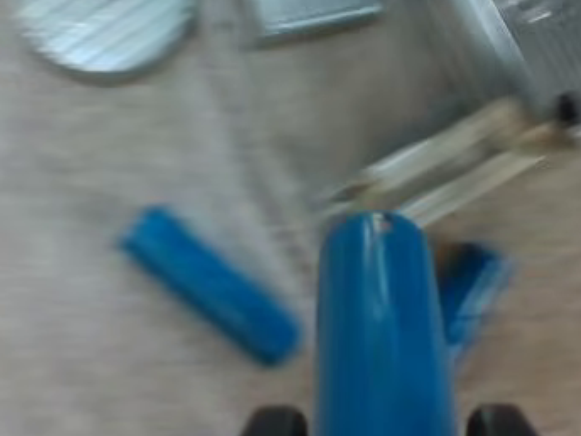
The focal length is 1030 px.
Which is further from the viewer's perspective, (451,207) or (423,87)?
(423,87)

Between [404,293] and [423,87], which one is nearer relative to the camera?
[404,293]

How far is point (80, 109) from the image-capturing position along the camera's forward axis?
33.0 cm

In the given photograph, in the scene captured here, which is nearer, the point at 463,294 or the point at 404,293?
the point at 404,293

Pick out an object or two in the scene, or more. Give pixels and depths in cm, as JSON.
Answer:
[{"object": "bright blue cylinder", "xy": [374, 321], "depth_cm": 12.3}]

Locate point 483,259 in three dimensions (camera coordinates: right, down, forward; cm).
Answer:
(6.3, 1.4, 33.6)

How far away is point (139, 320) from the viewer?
331 millimetres

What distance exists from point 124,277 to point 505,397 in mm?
134

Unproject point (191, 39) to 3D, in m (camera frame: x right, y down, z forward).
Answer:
(-0.032, -0.058, 0.335)

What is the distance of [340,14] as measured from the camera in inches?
12.32

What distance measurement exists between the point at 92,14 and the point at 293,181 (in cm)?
8.4

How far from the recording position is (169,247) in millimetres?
319

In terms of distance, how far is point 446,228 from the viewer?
0.347 m

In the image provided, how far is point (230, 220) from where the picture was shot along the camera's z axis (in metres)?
0.336

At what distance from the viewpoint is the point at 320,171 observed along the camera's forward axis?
1.117 ft

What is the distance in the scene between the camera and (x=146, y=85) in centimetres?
33.3

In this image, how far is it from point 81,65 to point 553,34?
137 millimetres
